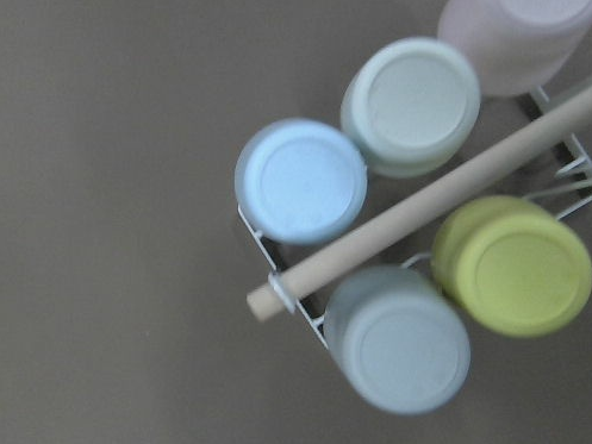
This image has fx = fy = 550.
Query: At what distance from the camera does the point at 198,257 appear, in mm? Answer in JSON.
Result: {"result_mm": 421}
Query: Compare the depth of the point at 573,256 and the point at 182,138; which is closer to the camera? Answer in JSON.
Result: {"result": "point at 573,256"}
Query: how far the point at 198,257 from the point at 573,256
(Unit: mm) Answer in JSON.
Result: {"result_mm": 257}
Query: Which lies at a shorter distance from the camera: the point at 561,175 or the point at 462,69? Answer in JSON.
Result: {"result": "point at 462,69"}
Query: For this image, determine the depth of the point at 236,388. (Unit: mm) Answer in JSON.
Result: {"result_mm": 412}
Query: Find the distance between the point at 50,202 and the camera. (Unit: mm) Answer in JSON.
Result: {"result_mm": 428}
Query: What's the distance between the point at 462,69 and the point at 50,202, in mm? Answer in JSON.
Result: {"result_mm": 317}
